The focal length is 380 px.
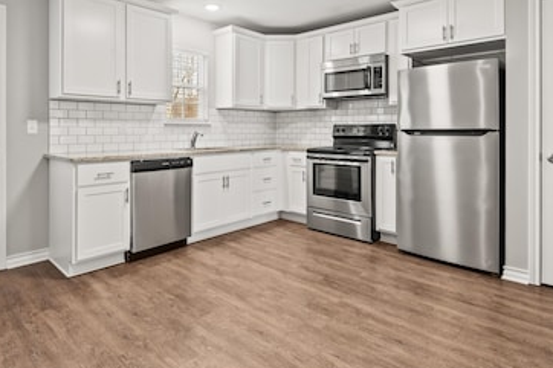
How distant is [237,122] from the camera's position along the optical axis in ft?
16.8

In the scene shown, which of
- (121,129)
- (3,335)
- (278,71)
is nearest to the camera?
(3,335)

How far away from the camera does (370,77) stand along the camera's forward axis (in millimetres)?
4172

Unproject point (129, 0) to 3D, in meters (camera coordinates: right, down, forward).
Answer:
(-1.41, -1.75, 3.28)

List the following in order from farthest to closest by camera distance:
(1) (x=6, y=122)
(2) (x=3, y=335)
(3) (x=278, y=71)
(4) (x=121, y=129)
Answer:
(3) (x=278, y=71), (4) (x=121, y=129), (1) (x=6, y=122), (2) (x=3, y=335)

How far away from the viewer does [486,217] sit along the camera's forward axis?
3257 millimetres

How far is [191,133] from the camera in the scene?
4572 millimetres

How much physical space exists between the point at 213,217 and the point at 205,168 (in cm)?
54

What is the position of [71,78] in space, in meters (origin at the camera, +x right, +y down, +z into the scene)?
(-1.79, -0.92, 3.05)

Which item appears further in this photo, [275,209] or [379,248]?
[275,209]

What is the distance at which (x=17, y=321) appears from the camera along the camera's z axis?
7.72ft

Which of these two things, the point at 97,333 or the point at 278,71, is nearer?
the point at 97,333

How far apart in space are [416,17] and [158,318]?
11.2ft

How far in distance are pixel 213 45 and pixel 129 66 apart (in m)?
1.52

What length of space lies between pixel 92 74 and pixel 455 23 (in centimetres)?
331

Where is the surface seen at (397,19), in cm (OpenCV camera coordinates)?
(130, -179, 392)

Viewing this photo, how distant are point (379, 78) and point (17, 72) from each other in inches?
140

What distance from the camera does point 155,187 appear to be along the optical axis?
3493 millimetres

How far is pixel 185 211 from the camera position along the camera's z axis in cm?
380

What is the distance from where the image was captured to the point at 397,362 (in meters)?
2.09

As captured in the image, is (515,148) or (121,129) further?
(121,129)

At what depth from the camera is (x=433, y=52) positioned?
3650mm

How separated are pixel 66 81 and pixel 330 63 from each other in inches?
115
